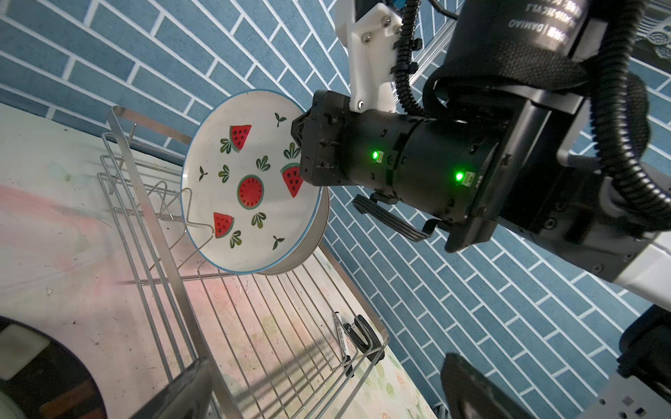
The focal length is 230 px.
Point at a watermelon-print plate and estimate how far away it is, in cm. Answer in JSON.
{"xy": [252, 198], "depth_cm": 29.1}
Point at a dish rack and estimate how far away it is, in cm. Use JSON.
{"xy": [276, 345], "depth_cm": 36.3}
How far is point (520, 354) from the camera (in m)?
0.57
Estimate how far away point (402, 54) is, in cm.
15.4
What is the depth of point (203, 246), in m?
0.29
